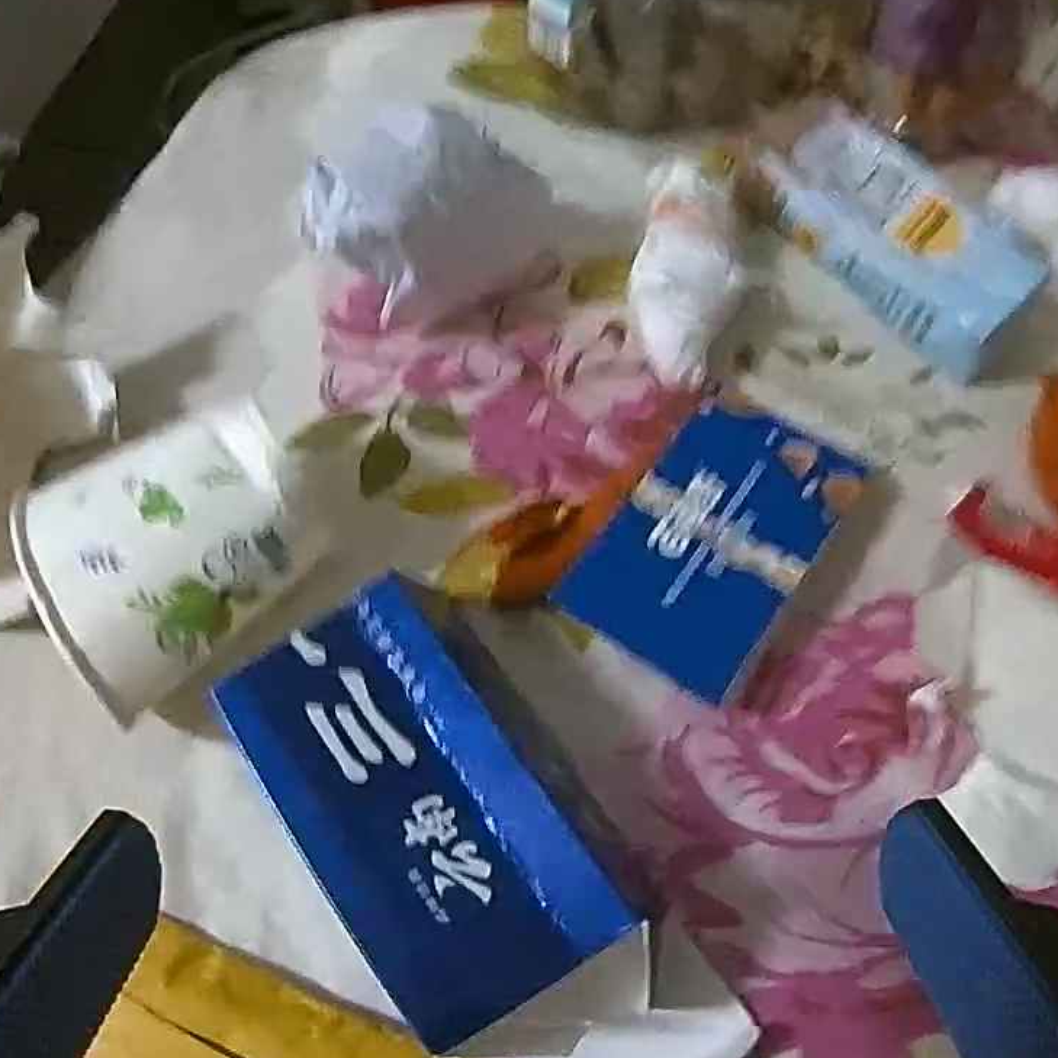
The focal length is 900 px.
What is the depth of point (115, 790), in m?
0.24
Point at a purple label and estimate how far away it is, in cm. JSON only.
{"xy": [954, 12], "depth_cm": 28.7}
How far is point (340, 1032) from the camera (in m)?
0.20
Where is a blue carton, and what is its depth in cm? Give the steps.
Location: (687, 575)
Edge pixels: (636, 488), (795, 589)
Size in pixels = √((795 − 636)² + (589 − 488)²) = 188 px
Real size ≈ 5.5 cm
Depth = focal length × real size / size in pixels = 900 × 5.5 / 188 = 26.3 cm
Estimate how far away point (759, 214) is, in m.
0.33
